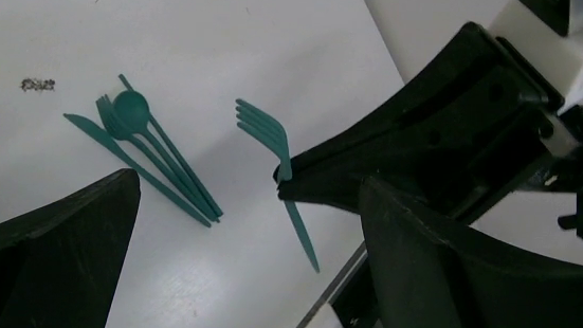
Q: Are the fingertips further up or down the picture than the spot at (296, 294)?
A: up
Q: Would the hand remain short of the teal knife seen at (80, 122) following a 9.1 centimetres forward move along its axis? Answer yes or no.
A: yes
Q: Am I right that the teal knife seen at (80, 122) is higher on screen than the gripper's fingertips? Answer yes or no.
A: yes
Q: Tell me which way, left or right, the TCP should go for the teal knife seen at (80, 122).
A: left
